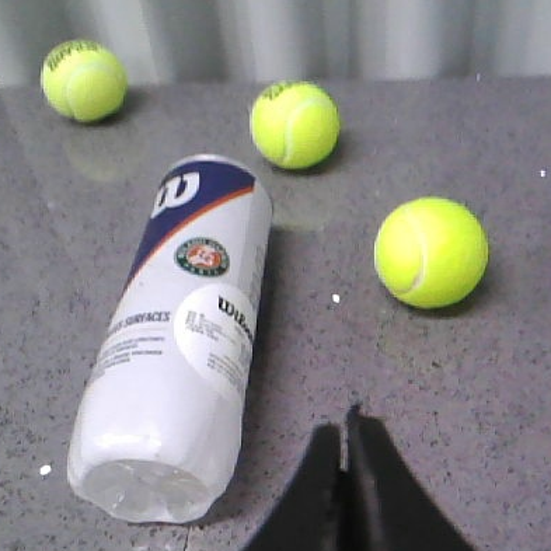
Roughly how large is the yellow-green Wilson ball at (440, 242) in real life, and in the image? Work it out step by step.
True span ≈ 6.5 cm
Edges: (390, 292), (470, 213)
Span in the image = √((470 − 390)² + (292 − 213)²) = 112 px
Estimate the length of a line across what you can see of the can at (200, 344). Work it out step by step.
True span ≈ 7.0 cm
Edges: (110, 322), (250, 357)
Span in the image = √((250 − 110)² + (357 − 322)²) = 144 px
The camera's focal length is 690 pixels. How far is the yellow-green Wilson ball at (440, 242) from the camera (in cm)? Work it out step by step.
Distance from the camera = focal length × true span / span in the image = 690 × 6.5 / 112 = 40.0 cm
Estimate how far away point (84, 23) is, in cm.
65.3
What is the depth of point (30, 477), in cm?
35.0
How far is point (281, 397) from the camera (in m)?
0.380
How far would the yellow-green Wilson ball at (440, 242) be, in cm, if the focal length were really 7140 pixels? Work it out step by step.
Distance from the camera = focal length × true span / span in the image = 7140 × 6.5 / 112 = 414.4 cm
